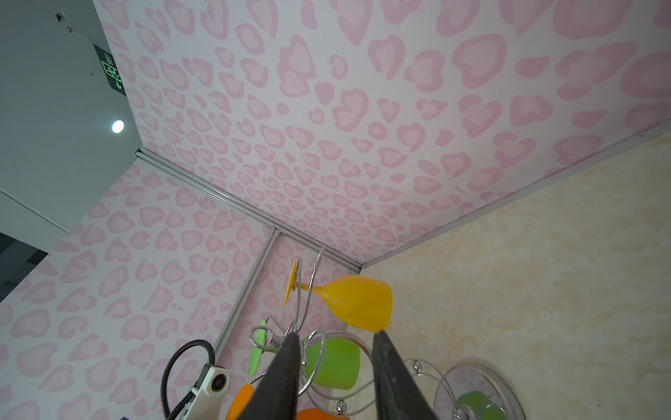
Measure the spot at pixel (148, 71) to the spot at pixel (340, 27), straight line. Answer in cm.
It comes to 52.6 centimetres.

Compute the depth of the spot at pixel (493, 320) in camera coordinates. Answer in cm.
Its depth is about 40.5 centimetres.

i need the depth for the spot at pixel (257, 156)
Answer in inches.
Its depth is about 28.0 inches.

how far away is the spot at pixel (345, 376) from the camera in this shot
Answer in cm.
It's 38.4 centimetres away.

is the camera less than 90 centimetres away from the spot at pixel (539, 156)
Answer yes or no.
yes

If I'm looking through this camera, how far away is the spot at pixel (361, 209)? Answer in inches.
It's roughly 28.8 inches from the lens.

